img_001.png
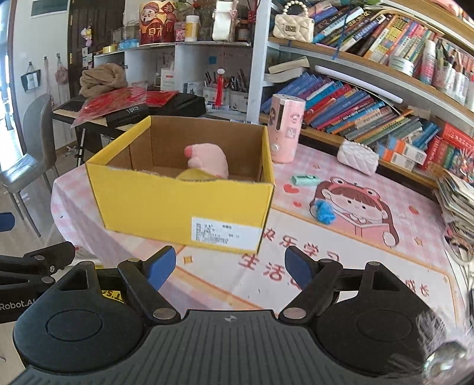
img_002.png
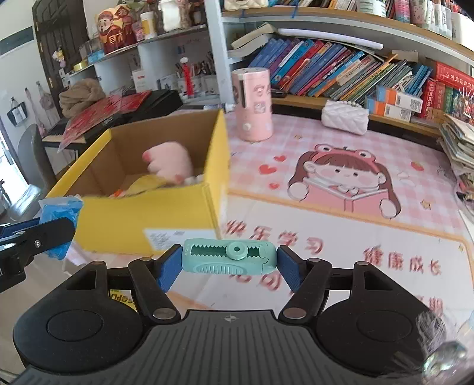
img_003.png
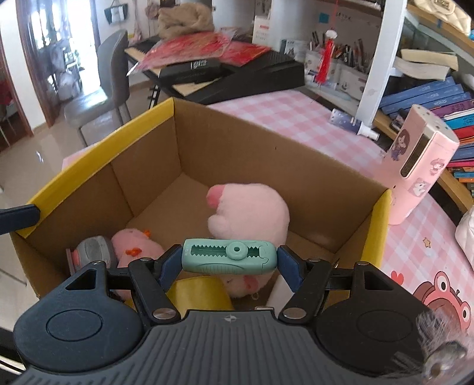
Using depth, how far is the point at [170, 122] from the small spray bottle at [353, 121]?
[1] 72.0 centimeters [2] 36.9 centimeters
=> 2
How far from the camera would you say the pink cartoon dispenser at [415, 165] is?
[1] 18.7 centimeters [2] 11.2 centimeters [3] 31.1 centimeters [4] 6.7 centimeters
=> 1
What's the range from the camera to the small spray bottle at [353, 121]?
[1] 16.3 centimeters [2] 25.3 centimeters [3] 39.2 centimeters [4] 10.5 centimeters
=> 3
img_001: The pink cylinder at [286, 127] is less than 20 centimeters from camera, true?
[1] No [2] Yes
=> 1
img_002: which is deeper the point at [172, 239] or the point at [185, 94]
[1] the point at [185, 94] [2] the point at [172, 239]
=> 1
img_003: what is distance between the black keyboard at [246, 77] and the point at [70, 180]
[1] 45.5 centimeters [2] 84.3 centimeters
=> 1
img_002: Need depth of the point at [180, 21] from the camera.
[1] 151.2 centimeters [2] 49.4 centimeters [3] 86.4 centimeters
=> 2
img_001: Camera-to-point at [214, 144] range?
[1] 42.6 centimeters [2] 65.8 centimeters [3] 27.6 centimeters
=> 1
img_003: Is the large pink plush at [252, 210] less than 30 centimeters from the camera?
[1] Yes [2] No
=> 1
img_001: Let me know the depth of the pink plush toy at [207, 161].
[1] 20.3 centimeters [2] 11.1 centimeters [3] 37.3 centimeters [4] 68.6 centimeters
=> 3
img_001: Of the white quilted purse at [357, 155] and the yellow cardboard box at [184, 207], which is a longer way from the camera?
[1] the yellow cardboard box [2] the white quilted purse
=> 2
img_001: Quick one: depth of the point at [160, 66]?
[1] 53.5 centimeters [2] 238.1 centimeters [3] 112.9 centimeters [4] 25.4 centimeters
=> 3
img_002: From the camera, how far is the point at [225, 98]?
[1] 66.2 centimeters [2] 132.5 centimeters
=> 1
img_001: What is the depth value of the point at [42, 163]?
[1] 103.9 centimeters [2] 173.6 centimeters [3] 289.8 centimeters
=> 1
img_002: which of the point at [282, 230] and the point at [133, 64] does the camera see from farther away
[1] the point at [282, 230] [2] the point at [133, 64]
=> 2
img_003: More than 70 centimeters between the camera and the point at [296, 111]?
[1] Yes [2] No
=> 2
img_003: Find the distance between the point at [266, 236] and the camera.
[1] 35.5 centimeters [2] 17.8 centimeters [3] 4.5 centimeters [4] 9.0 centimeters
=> 2
